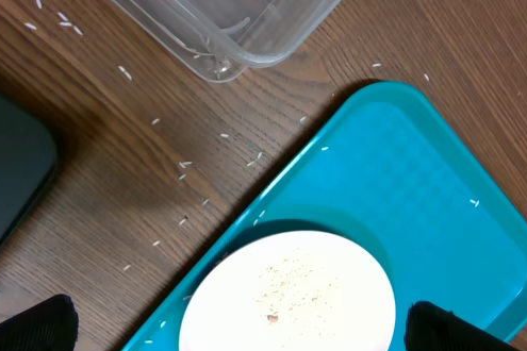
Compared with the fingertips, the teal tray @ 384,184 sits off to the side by 12.1 cm right.
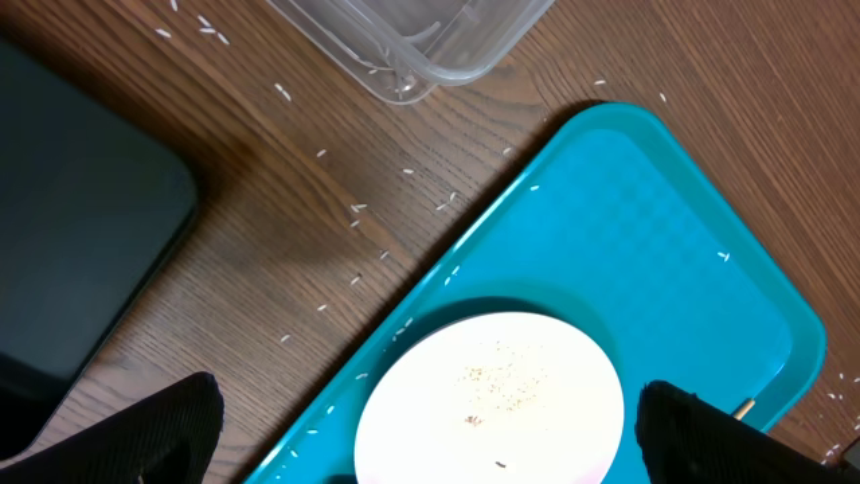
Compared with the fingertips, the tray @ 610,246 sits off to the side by 12.2 cm right.
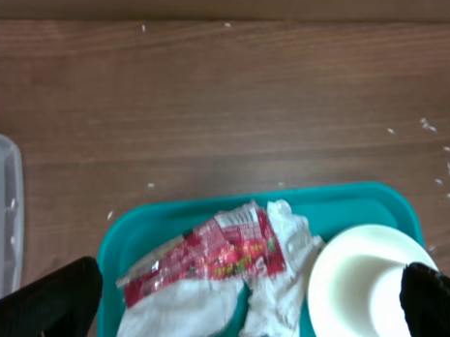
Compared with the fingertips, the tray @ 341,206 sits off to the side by 9.0 cm right.
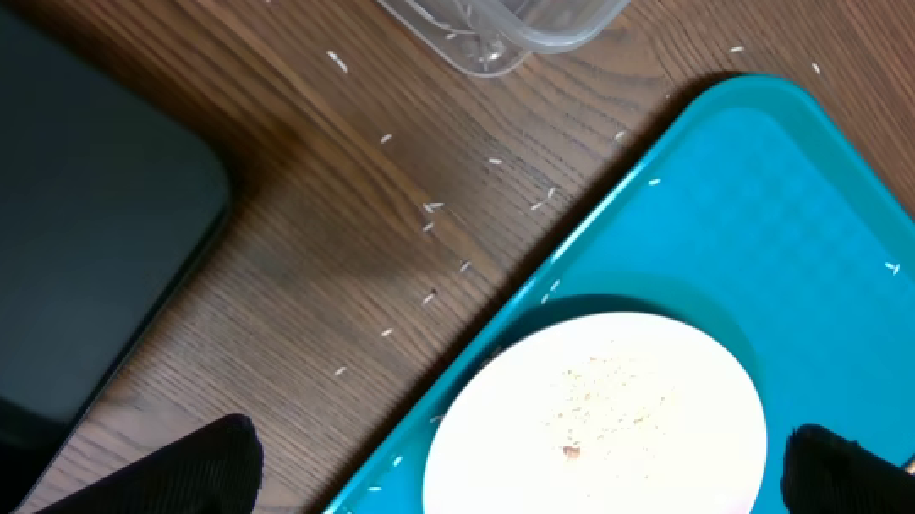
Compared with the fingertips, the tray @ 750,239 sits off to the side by 12.1 cm right.
